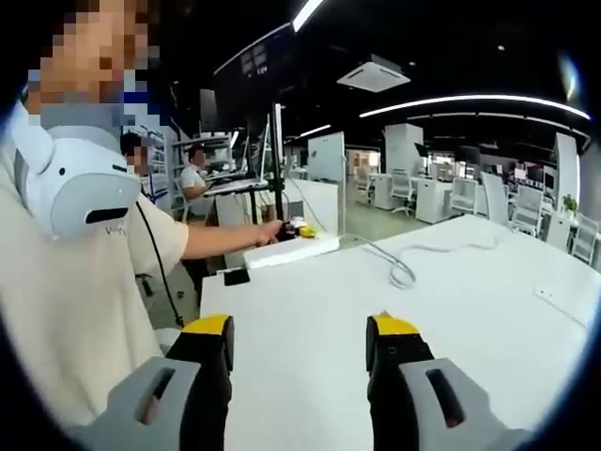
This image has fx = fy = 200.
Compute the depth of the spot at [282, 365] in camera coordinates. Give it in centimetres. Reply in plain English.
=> About 18.0 centimeters.
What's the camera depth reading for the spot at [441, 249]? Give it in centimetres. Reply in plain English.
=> It's roughly 42.8 centimeters from the lens.
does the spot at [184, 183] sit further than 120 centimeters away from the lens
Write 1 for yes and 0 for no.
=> 1
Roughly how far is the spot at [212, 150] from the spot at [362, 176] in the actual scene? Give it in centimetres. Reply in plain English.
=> Looks like 366.2 centimeters.
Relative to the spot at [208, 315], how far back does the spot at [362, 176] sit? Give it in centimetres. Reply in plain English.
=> Around 435.4 centimeters, I think.
